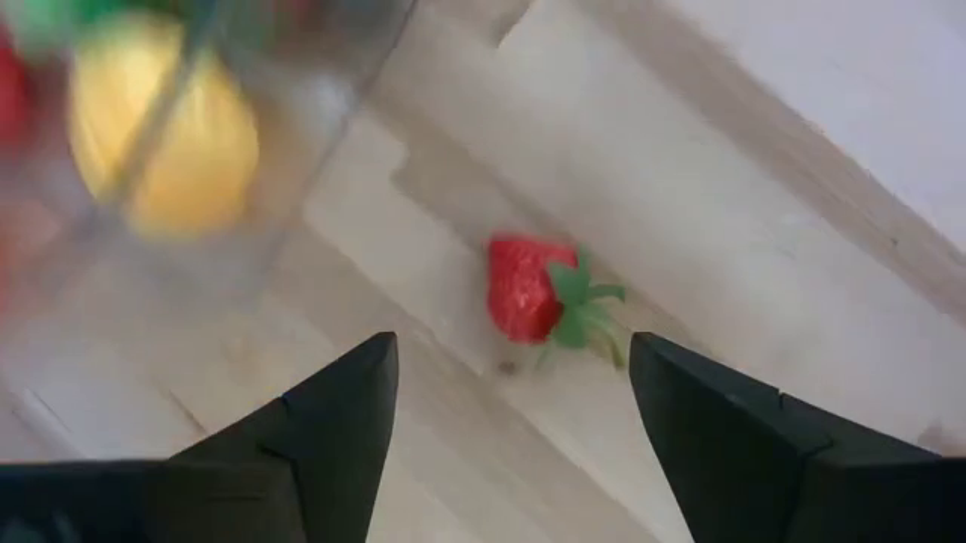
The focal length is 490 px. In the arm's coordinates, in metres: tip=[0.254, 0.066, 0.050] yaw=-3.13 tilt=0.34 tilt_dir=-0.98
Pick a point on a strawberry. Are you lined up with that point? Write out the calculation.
Strawberry: pixel (529, 287)
Going straight down, the gripper lands at: (541, 325)
Offset right in the picture ≈ -0.003 m
Offset up in the picture ≈ 0.012 m
Picture right, in the arm's axes = (cos(yaw), sin(yaw)) = (cos(-3.13), sin(-3.13)) = (-1.000, -0.012)
Picture up, in the arm's axes = (-sin(yaw), cos(yaw)) = (0.012, -1.000)
Move = offset right × picture right + offset up × picture up = -0.003 × (-1.000, -0.012) + 0.012 × (0.012, -1.000) = (0.003, -0.012) m
Target = tip + move = (0.254, 0.066) + (0.003, -0.012) = (0.257, 0.054) m
Distance to move = √(0.003² + (-0.012)²) = 0.012 m
Lined up (within 0.02 m)? 0.012 < 0.02, so yes
